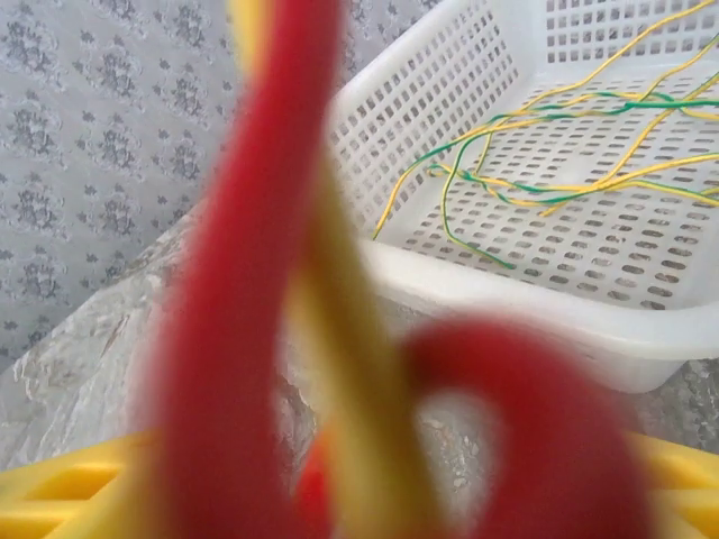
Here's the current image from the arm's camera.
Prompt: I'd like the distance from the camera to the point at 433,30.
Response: 34.2 centimeters.

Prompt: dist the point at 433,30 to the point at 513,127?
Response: 10.1 centimeters.

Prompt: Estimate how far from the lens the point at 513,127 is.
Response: 36.1 centimeters.

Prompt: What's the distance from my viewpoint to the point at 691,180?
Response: 25.7 centimeters.

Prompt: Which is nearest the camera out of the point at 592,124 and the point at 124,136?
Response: The point at 592,124.

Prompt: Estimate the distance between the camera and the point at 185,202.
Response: 62.1 centimeters.

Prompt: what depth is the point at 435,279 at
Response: 15.1 centimeters.

